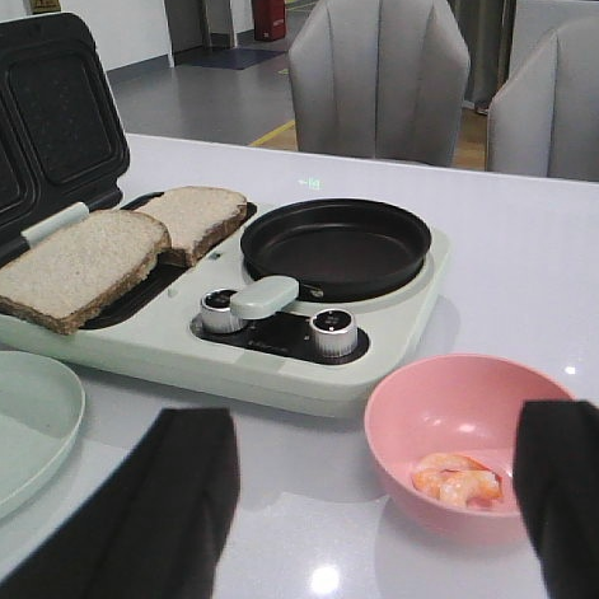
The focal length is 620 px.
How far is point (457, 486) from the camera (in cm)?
36.1
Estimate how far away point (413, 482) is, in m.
0.381
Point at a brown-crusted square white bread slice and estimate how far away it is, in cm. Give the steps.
Position in the image: (61, 284)
Opposite edges: (13, 315), (157, 221)
Size in the image = √((157 - 13)² + (315 - 221)²) = 172 px
Actual size ≈ 13.2 cm
Distance = focal length × actual size / size in the image = 620 × 13.2 / 172 = 47.6 cm
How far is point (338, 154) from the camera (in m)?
1.793
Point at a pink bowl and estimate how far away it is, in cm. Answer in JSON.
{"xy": [454, 402], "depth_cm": 41.3}
